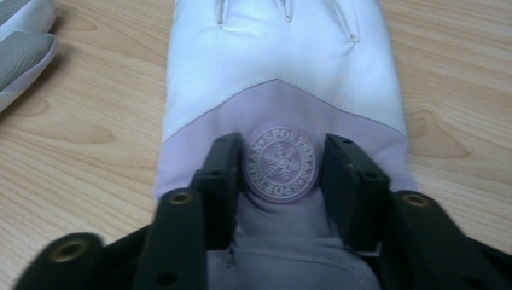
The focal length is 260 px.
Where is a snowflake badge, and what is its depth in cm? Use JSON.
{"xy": [279, 170], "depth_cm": 9.4}
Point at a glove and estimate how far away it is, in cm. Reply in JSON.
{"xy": [281, 71], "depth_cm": 10.2}
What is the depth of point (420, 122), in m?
0.129
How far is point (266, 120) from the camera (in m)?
0.099
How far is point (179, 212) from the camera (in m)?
0.063
